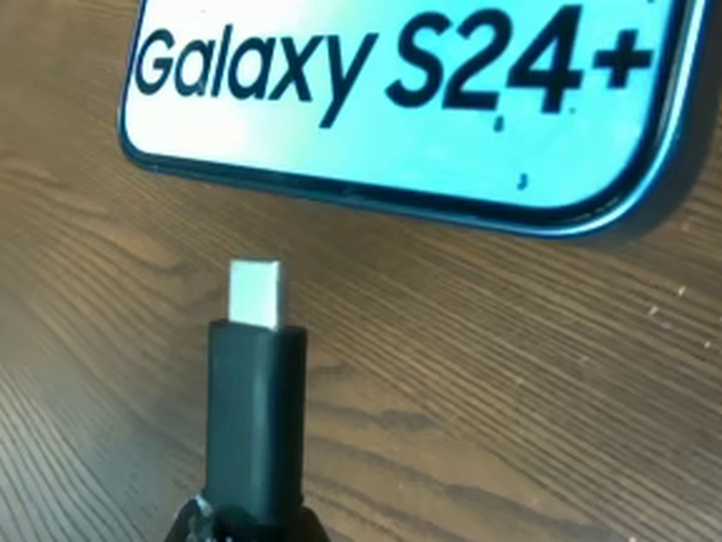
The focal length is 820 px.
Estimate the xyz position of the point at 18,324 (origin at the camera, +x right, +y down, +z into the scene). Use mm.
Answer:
(-227, 36, 517)

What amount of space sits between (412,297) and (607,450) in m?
0.10

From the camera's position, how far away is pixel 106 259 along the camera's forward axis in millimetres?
483

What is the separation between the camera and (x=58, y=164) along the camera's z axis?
0.56m

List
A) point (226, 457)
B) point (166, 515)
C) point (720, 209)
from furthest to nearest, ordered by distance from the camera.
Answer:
point (166, 515) → point (720, 209) → point (226, 457)

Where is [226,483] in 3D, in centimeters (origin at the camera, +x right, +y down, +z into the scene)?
(-1.5, 2.3, 8.7)

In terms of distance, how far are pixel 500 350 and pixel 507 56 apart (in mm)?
248

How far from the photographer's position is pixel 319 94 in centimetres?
8.2

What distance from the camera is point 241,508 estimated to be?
0.09 m

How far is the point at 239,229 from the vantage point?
0.42 m

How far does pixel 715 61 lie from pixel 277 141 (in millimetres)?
41

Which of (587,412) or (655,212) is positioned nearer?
(655,212)

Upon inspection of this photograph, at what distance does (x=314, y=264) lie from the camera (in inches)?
14.93

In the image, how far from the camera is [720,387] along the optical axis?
10.29 inches

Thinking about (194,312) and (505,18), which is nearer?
(505,18)

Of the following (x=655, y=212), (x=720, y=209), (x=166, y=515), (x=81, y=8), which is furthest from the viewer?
(x=81, y=8)

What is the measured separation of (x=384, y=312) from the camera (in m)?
0.34

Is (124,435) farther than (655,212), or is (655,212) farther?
(124,435)

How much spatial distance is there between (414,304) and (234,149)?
25.4 cm

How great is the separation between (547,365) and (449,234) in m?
0.07

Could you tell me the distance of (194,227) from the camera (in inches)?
17.46

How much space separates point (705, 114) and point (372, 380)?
281mm

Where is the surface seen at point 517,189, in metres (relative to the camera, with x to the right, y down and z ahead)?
(0.012, -0.007, 0.066)
